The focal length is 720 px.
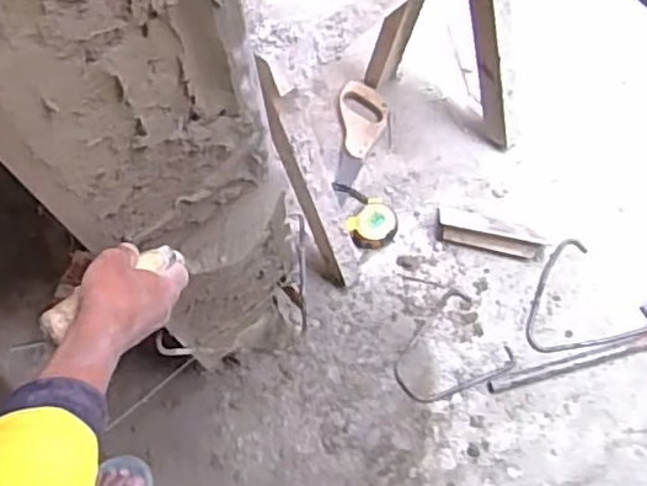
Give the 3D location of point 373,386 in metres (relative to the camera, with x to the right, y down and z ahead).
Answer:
(0.081, 0.234, 1.166)

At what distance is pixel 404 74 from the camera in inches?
53.48

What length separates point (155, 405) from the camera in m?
1.19

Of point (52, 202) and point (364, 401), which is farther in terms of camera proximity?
point (364, 401)

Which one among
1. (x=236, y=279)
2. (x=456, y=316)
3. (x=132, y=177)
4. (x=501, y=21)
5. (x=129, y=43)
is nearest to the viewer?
(x=129, y=43)

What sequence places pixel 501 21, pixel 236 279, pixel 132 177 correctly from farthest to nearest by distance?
pixel 501 21 → pixel 236 279 → pixel 132 177

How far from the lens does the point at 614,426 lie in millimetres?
1132

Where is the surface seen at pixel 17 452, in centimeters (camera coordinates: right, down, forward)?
(-16.6, 11.4, 38.2)

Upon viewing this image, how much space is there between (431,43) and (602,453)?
0.75 m

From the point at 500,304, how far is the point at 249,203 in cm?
64.0

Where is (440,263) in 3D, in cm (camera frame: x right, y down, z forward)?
(20.2, 3.6, 124.5)

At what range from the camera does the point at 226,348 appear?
3.308ft

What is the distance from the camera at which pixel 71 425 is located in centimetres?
41.4

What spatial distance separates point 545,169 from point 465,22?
0.961 ft

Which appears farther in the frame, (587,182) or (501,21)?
(587,182)

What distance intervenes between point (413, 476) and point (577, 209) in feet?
1.77

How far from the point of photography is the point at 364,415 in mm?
1151

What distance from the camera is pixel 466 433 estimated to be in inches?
44.86

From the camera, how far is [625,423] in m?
1.13

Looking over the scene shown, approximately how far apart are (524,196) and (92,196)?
898 mm

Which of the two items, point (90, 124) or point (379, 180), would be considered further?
point (379, 180)

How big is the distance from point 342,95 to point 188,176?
768mm

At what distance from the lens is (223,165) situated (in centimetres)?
64.1
